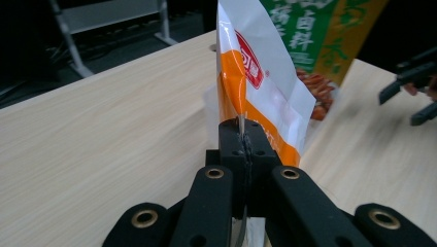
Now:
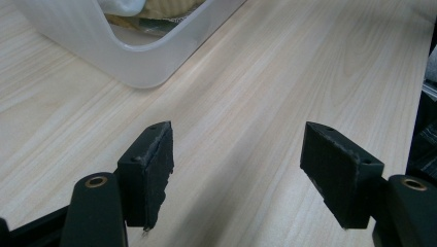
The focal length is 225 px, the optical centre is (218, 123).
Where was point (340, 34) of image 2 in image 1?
[382, 154]
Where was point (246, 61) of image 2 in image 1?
[321, 169]
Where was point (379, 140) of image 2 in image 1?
hidden
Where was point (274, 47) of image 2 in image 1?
[338, 161]
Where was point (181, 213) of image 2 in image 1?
out of view
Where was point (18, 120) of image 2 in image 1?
hidden
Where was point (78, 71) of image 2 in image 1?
hidden
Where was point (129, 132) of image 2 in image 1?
hidden
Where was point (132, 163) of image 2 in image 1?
on the gripper
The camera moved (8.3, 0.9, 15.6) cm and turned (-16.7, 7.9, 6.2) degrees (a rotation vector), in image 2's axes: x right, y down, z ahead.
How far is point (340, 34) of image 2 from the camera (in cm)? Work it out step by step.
Match in image 1: (382, 154)
Lens distortion: small
With the camera's turn undone = (382, 154) rotated by (16.7, -7.9, -6.2) degrees = (339, 73)
Disparity in y = 73 − 34 = 39 px
Pixels from centre = 73 − 123 = -50 px
Depth = (focal length × move down − pixels from centre × move ahead) / disparity = (225 × 0.9 − (-50) × 15.6) / 39 = (202.5 − (-780)) / 39 = 982.5 / 39 = 25.2 cm
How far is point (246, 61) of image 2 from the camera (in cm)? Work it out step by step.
Match in image 1: (321, 169)
Lens distortion: small
With the camera's turn undone = (321, 169) rotated by (16.7, -7.9, -6.2) degrees = (285, 93)
Disparity in x = 285 − 246 = 39 px
Pixels from centre = 285 − 218 = 67 px
Depth = (focal length × move right − pixels from centre × move ahead) / disparity = (225 × 8.3 − 67 × 15.6) / 39 = (1867.5 − 1045.2) / 39 = 822.3 / 39 = 21.1 cm
